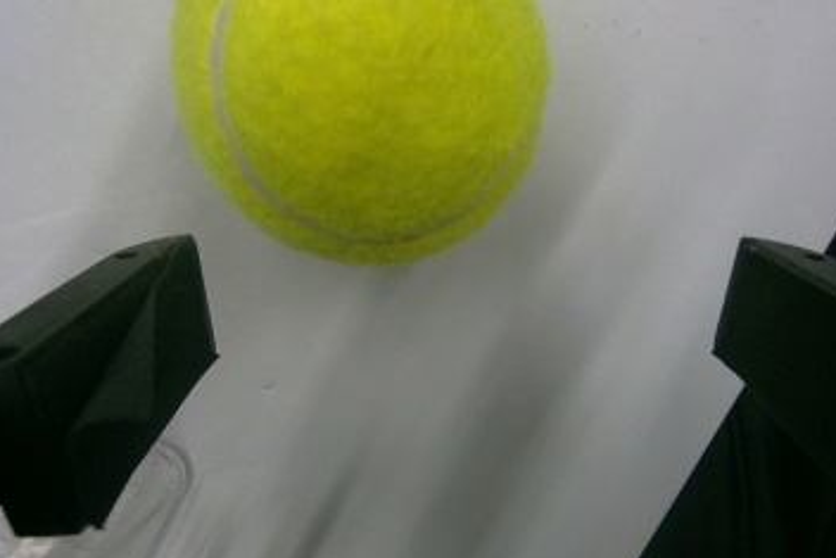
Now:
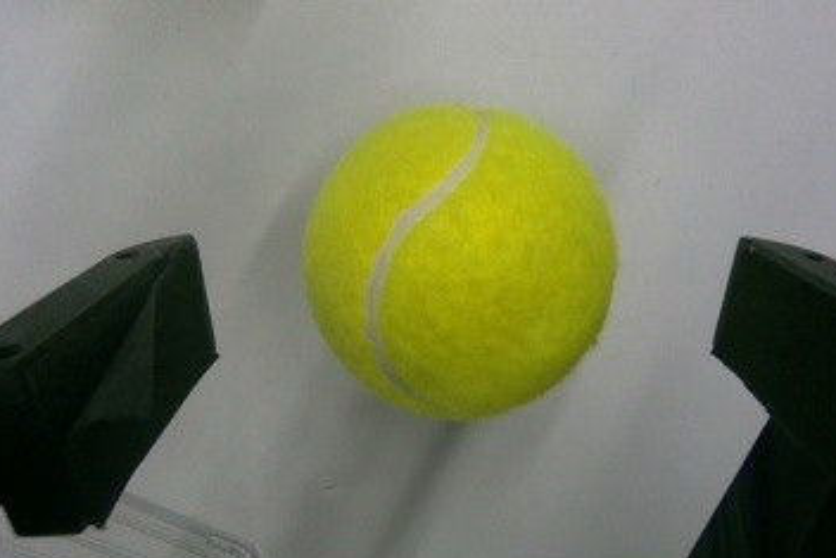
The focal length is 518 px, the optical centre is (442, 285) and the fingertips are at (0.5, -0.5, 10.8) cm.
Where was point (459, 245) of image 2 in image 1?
[309, 16]
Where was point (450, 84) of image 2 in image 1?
out of view
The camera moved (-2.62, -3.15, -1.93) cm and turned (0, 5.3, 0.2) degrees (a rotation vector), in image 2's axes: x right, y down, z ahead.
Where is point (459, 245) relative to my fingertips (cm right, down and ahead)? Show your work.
Same point in image 1: (309, 16)
Lens distortion: small
With the camera's turn undone = (309, 16) rotated by (0, -5.3, -0.2) degrees = (256, 9)
Shift in y = 9 - 245 = -236 px
Pixels from centre = 9 - 285 = -276 px
Depth = (focal length * move down - pixels from centre * move ahead) / shift = (518 * (-3.15) - (-276) * (-1.93)) / (-236) = (-1631.7 - 532.68) / (-236) = -2164.38 / (-236) = 9.2 cm
Right of the camera = (x - centre x) * depth / focal length = (459 - 442) * 9.2 / 518 = 0.3 cm
Down from the camera = (y - centre y) * depth / focal length = (245 - 285) * 9.2 / 518 = -0.7 cm
From the fingertips = (right, down, depth) - fingertips = (0.3, -0.7, 9.2) - (0.5, -0.5, 10.8) = (-0.2, -0.2, -1.6) cm
Between the fingers? yes
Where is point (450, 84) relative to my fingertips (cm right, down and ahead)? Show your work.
Same point in image 1: out of view, so can't triangulate
Depth: about 14.3 cm
Right of the camera = (x - centre x) * depth / focal length = (450 - 442) * 14.3 / 518 = 0.2 cm
Down from the camera = (y - centre y) * depth / focal length = (84 - 285) * 14.3 / 518 = -5.5 cm
From the fingertips = (right, down, depth) - fingertips = (0.2, -5.5, 14.3) - (0.5, -0.5, 10.8) = (-0.3, -5.0, 3.5) cm
Between the fingers? no
